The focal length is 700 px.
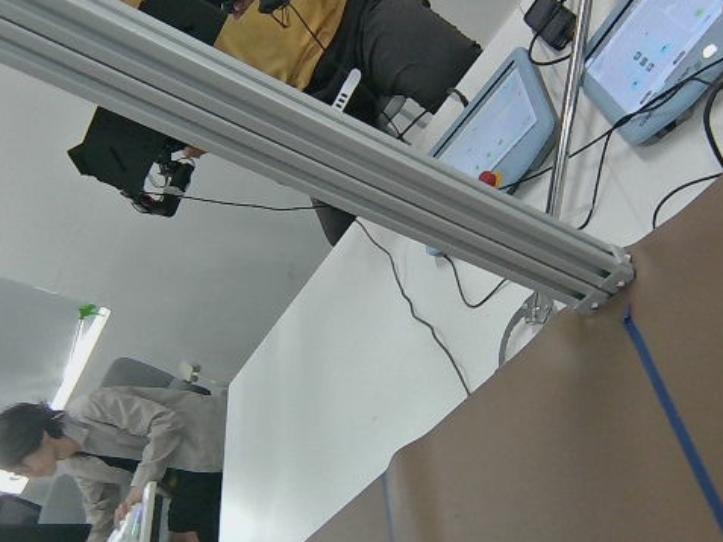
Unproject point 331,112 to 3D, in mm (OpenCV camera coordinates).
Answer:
(-21, -111, 494)

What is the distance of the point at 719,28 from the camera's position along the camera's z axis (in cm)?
73.1

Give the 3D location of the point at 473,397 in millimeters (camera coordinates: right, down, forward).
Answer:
(124, 140, 771)

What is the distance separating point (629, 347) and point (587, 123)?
40.8 centimetres

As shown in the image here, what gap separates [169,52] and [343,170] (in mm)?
141

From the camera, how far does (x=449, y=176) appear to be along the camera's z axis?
1.765 feet

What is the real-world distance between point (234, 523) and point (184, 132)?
1221 mm

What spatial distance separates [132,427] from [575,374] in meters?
1.987

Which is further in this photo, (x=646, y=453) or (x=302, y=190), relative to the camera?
(x=646, y=453)

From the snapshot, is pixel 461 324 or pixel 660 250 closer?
pixel 660 250

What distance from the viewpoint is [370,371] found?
1.214 m

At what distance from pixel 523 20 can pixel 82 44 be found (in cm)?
83.8

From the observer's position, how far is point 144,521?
6.916 feet

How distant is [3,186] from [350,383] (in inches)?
83.89

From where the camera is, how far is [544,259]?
0.594m

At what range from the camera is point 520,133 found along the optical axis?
997 millimetres

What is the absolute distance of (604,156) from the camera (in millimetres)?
865

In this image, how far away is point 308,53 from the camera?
1608mm

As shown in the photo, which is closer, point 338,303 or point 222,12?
point 222,12

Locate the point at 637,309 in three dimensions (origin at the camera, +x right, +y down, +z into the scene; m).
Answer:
(0.243, 0.034, 0.610)

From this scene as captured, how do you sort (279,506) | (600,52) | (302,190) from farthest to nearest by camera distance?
(279,506), (600,52), (302,190)

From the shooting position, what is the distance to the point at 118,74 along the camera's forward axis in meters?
0.448

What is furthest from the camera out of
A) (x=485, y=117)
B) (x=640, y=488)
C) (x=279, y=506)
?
(x=279, y=506)
